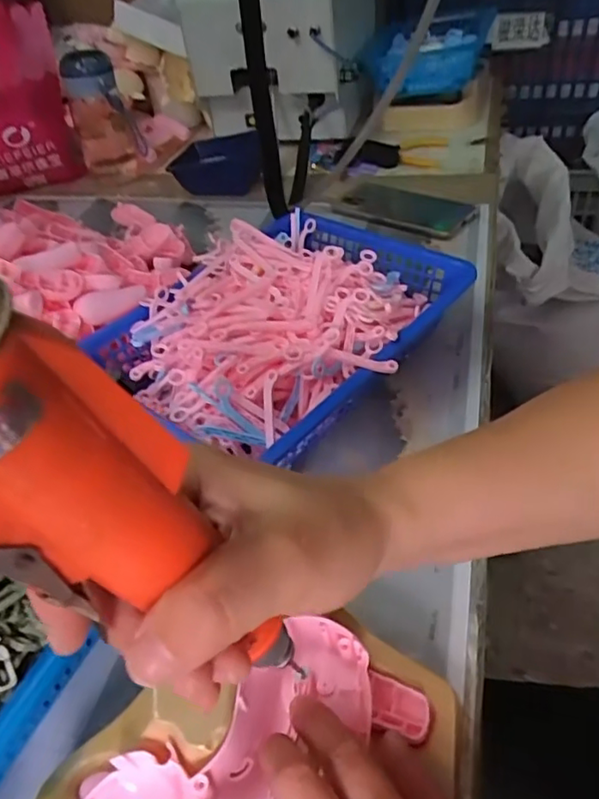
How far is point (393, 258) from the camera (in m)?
0.451
